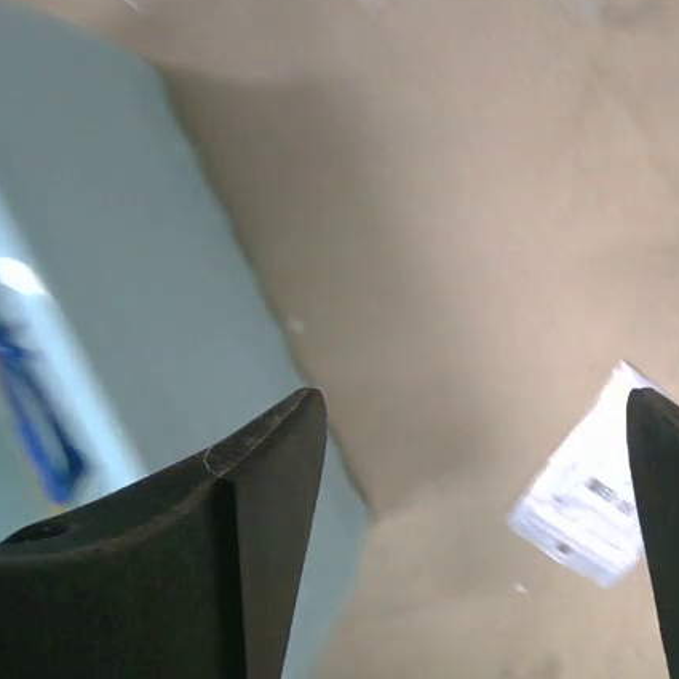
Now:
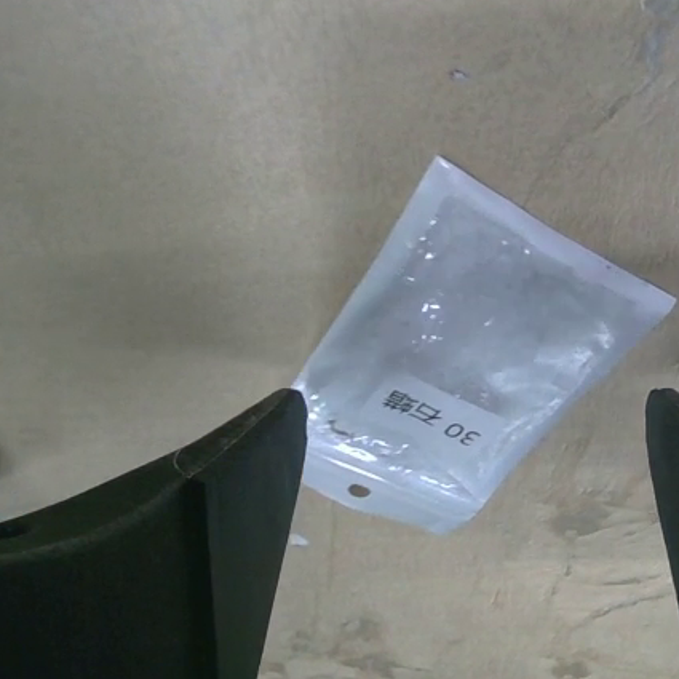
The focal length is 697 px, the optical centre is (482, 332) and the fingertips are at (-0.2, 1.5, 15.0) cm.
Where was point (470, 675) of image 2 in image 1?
out of view
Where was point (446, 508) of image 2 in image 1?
[612, 563]
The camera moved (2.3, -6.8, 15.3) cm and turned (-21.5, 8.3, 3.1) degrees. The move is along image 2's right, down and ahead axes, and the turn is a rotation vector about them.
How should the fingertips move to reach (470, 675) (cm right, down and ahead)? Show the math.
Same point in image 1: out of view, so can't triangulate
Depth by eye ~ 24.0 cm
Right of the camera = (x - centre x) * depth / focal length = (470 - 482) * 24.0 / 697 = -0.4 cm
Down from the camera = (y - centre y) * depth / focal length = (675 - 332) * 24.0 / 697 = 11.8 cm
Offset = (right, down, depth) - fingertips = (-0.4, 11.8, 24.0) - (-0.2, 1.5, 15.0) = (-0.2, 10.3, 9.0) cm
Is that point where the fingertips would close? no
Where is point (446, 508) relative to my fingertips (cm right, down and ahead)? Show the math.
Same point in image 1: (612, 563)
Lens distortion: small
Corrected for the turn = (612, 563) rotated by (21.5, -8.3, -3.1) degrees = (509, 288)
Parallax in y = 288 - 508 = -220 px
Pixels from centre = 288 - 332 = -44 px
Depth = (focal length * move down - pixels from centre * move ahead) / parallax = (697 * (-6.8) - (-44) * 15.3) / (-220) = (-4739.6 - (-673.2)) / (-220) = -4066.4 / (-220) = 18.5 cm
Right of the camera = (x - centre x) * depth / focal length = (446 - 482) * 18.5 / 697 = -1.0 cm
Down from the camera = (y - centre y) * depth / focal length = (508 - 332) * 18.5 / 697 = 4.7 cm
Offset = (right, down, depth) - fingertips = (-1.0, 4.7, 18.5) - (-0.2, 1.5, 15.0) = (-0.8, 3.2, 3.5) cm
Is that point where the fingertips would close? no
